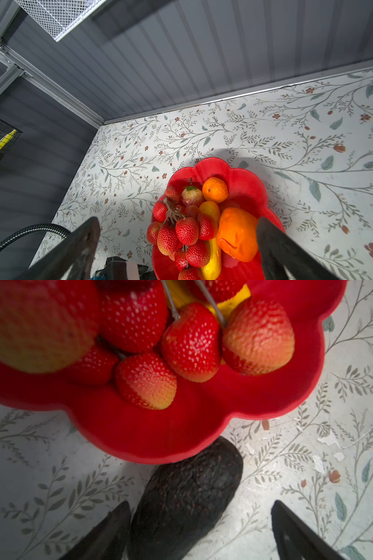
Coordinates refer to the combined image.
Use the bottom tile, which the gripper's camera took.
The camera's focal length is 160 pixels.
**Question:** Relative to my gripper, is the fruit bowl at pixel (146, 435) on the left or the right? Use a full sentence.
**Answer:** With respect to the fingers, the fruit bowl at pixel (146, 435) is located on the left.

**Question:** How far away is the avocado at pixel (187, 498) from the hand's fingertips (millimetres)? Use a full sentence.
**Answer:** The straight-line distance between the gripper tips and the avocado at pixel (187, 498) is 17 mm.

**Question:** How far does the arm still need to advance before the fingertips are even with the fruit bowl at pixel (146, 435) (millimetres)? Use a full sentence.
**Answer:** The axial distance from the jaws to the fruit bowl at pixel (146, 435) is 16 mm.

